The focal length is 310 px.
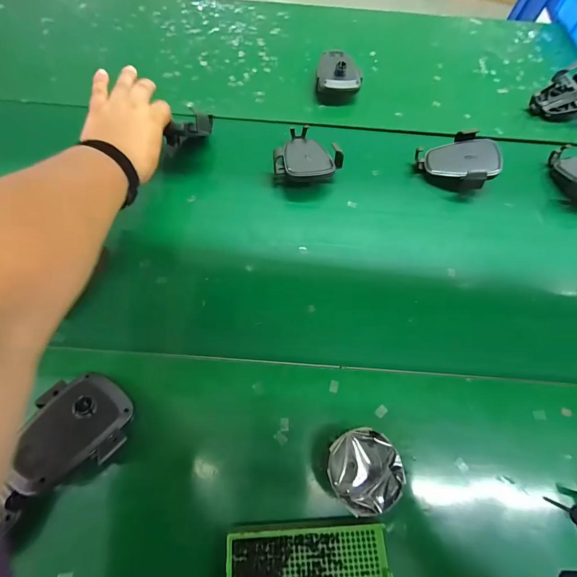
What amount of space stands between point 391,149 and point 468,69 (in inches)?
10.69

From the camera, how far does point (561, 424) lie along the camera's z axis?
0.35 m

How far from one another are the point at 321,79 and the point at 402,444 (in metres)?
0.55

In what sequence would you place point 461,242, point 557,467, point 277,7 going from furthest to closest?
point 277,7, point 461,242, point 557,467

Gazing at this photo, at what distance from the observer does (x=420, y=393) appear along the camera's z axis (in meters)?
0.35

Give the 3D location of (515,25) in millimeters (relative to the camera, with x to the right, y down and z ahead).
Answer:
(465, -543, 663)

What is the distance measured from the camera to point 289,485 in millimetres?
307

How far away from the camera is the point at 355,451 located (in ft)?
0.93

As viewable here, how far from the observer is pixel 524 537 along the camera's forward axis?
284 millimetres

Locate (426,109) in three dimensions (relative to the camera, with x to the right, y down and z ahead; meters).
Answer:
(0.238, -0.311, 0.553)

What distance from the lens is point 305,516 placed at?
0.30m

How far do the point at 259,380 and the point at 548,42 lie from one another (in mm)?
861

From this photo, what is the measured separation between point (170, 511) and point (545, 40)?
1.01 m

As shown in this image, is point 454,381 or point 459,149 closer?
point 454,381

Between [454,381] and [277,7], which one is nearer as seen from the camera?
[454,381]

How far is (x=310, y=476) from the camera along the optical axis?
0.31m

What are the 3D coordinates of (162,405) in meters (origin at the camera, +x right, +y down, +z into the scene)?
(-0.137, 0.126, 0.334)

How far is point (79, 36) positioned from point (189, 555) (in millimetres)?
841

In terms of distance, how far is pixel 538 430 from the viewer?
0.35 m

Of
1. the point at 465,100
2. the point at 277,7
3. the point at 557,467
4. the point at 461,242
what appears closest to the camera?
the point at 557,467

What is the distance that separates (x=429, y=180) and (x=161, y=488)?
0.54 m

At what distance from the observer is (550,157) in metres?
0.52

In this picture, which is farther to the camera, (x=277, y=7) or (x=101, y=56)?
(x=277, y=7)
